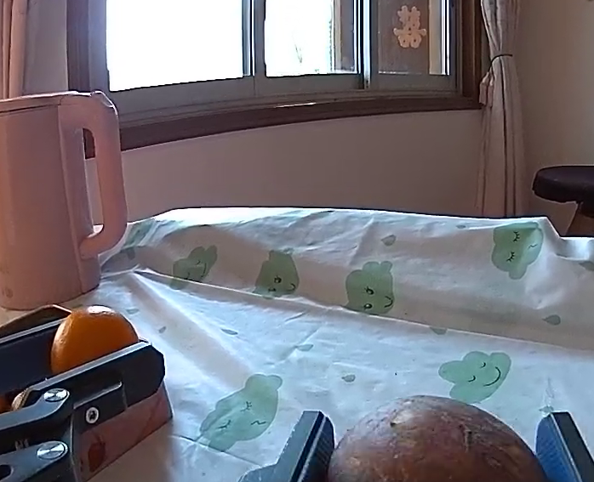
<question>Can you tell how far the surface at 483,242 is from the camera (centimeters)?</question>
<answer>40.6</answer>
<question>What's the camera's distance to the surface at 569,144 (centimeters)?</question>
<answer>224.7</answer>
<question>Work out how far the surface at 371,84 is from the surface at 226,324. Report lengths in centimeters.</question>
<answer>167.8</answer>
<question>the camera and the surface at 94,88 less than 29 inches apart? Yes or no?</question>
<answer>No.</answer>
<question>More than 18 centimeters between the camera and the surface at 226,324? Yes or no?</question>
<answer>Yes.</answer>
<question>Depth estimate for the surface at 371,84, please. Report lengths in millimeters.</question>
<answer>1922</answer>
